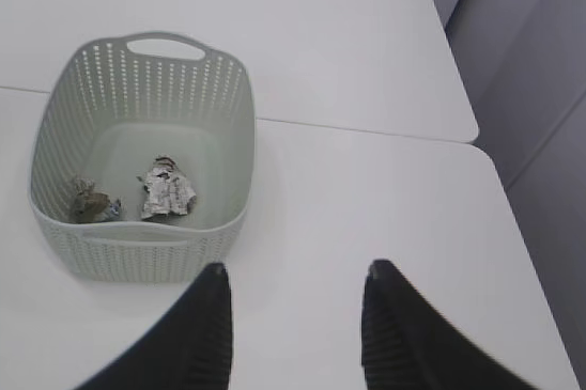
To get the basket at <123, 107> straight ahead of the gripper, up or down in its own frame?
down
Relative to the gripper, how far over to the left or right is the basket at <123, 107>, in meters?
left by 0.161
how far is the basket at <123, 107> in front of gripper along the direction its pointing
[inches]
15.6
